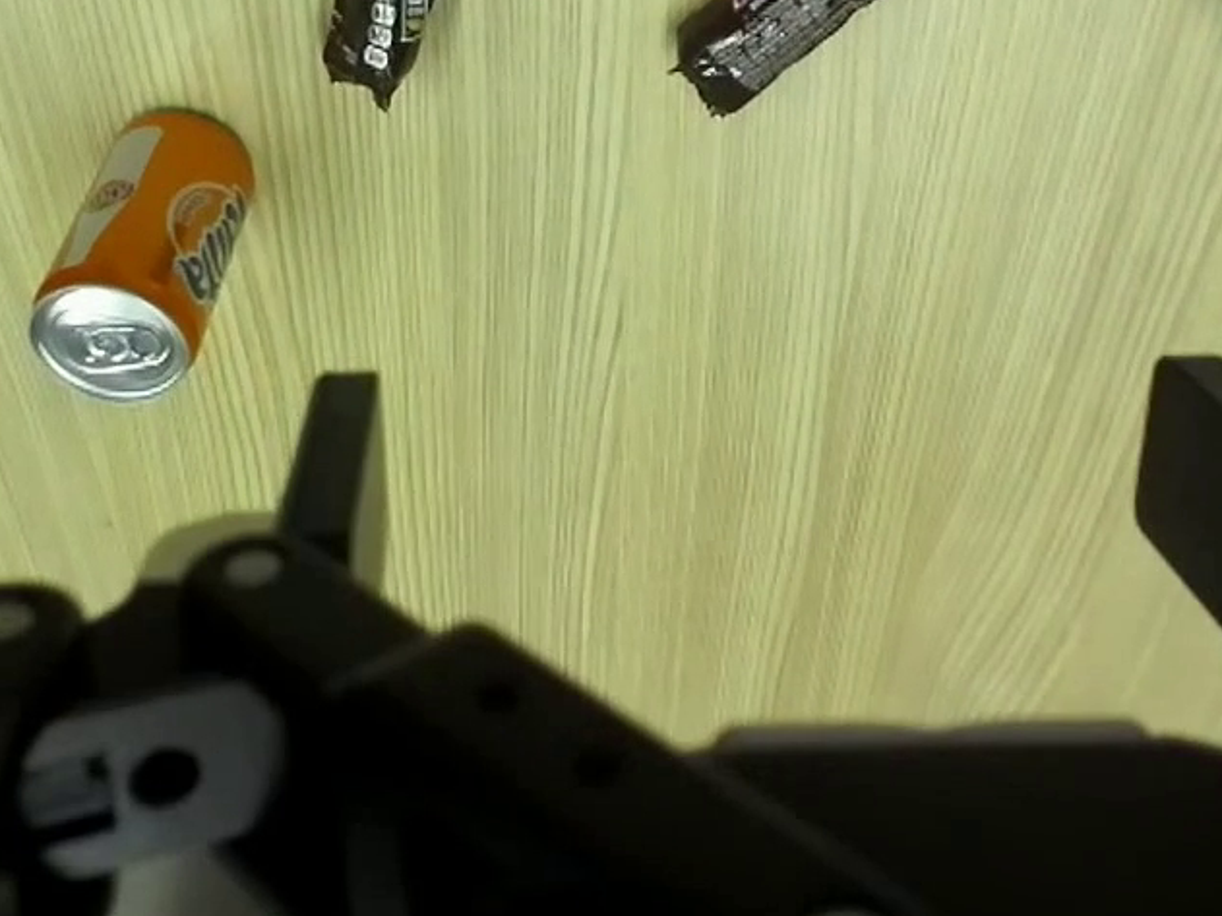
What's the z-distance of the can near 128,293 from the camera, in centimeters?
About 46.0 cm.
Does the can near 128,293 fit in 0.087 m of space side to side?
yes
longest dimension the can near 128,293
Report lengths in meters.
0.113 m, roughly.
